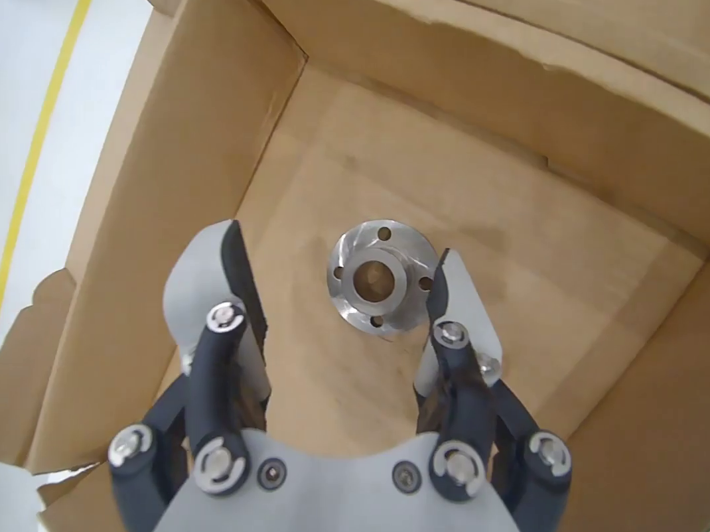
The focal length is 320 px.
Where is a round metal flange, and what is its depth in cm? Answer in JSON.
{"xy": [379, 279], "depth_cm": 14.3}
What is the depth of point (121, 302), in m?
0.168
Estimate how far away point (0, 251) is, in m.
1.516
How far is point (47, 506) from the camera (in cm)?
17.9
